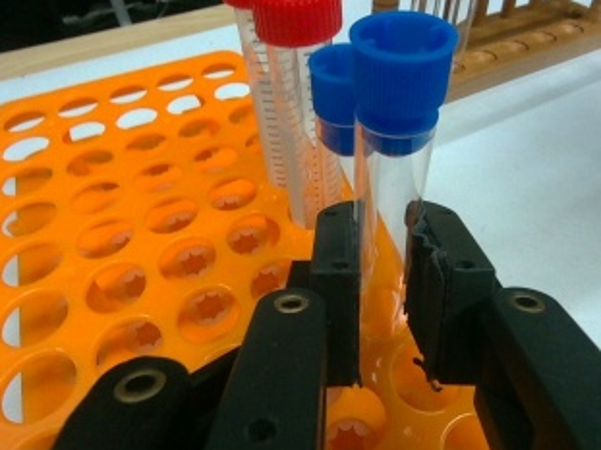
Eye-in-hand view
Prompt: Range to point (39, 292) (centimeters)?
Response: 13.6 cm, roughly.

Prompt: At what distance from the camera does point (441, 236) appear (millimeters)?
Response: Roughly 81 mm from the viewpoint.

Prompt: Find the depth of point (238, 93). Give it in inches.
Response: Depth: 9.0 in.

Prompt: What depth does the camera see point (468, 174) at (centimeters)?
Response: 22.5 cm or so.

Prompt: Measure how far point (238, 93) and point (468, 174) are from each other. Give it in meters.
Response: Estimated: 0.133 m.

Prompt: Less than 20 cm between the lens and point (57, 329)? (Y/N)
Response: Y

